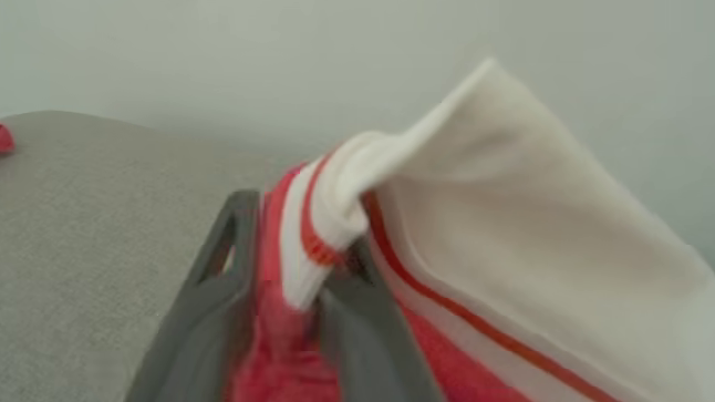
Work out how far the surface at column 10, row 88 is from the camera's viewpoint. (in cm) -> Approximately 76.0 cm.
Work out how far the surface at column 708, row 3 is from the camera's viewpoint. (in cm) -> The depth is 33.6 cm.
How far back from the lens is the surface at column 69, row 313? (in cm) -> I'd estimate 26.7 cm.
